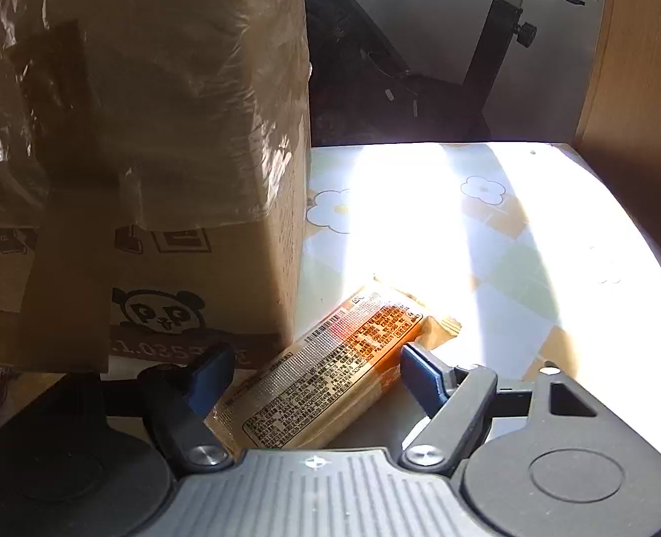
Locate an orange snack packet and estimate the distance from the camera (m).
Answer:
(333,372), 0.153 m

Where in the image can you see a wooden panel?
(658, 78)

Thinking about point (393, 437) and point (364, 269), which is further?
point (364, 269)

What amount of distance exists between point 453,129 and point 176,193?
83.3cm

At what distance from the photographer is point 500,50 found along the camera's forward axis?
2.032ft

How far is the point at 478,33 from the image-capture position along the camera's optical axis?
0.836 meters

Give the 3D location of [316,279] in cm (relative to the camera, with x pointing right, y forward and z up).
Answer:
(-0.9, 23.1, -0.7)

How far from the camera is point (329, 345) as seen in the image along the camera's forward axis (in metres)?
0.161

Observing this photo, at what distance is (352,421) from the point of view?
6.49 inches

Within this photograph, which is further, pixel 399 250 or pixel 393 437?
pixel 399 250

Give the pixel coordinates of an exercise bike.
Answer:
(508, 28)

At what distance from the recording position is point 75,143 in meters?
0.088

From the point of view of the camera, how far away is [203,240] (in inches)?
4.66

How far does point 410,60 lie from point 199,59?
47.42 inches

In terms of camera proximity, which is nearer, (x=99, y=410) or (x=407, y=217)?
(x=99, y=410)

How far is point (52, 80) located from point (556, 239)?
1.012 ft

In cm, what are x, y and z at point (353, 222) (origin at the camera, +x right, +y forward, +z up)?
(1.7, 27.3, 3.4)

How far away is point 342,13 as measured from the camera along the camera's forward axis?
0.833 m

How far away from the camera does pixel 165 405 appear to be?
73 millimetres

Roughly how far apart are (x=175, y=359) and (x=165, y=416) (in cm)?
12.1
